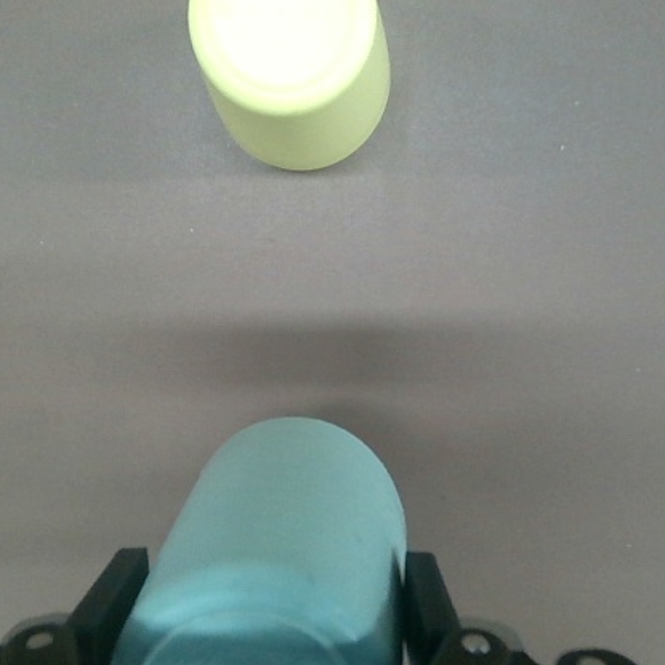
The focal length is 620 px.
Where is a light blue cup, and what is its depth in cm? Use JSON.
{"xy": [261, 632], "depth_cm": 11.3}
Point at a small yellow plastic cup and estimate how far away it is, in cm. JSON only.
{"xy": [290, 48], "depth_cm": 18.4}
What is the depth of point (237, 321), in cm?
28.4
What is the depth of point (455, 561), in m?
0.305
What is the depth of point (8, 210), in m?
0.278
